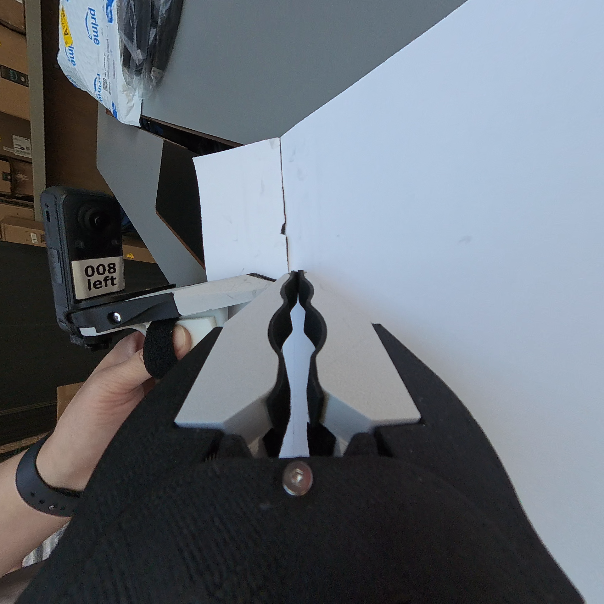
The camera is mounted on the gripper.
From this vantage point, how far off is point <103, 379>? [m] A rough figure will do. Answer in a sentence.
The camera is separated from point <103, 379> by 0.16 metres.
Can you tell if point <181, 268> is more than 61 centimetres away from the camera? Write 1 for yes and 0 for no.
0
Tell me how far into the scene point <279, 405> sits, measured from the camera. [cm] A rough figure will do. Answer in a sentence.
Measured from the camera, point <279, 405> is 8 centimetres away.
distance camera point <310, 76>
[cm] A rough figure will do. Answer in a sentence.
From the lens, point <310, 76> is about 15 centimetres away.
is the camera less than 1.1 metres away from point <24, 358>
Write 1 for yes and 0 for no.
0
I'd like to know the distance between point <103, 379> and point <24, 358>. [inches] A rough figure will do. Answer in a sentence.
A straight line from point <103, 379> to point <24, 358> would be 135 inches long.
